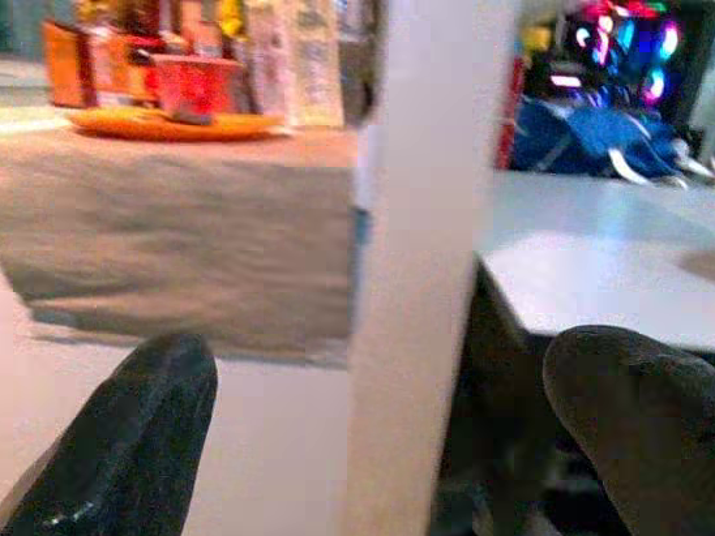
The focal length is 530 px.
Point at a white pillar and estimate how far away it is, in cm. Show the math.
Position in the image: (419, 300)
Edge pixels: (356, 303), (466, 318)
Size in the image = √((466 - 356)² + (318 - 303)²) = 111 px
Actual size ≈ 9.8 cm
Depth = focal length · actual size / size in the image = 530 · 9.8 / 111 = 46.8 cm
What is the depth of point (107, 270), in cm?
47.1
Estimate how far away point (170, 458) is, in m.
0.07
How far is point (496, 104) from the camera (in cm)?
39.2
